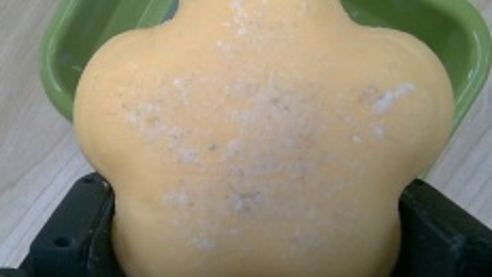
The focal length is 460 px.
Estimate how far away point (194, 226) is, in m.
0.065
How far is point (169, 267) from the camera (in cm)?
6.7
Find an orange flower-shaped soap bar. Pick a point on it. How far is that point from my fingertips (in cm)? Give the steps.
Where the fingertips would meet: at (241, 204), depth ~ 11.2 cm
Orange flower-shaped soap bar: at (265, 111), depth ~ 6.1 cm
Ahead = object depth - fingertip depth = 6.1 - 11.2 = -5.1 cm
Right of the fingertips ~ -0.1 cm
Down from the fingertips ~ -1.3 cm
Distance = sqrt(ahead**2 + right**2 + down**2) = sqrt((-5.1)**2 + (-0.1)**2 + (-1.3)**2) = 5.3 cm
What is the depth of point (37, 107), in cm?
18.5
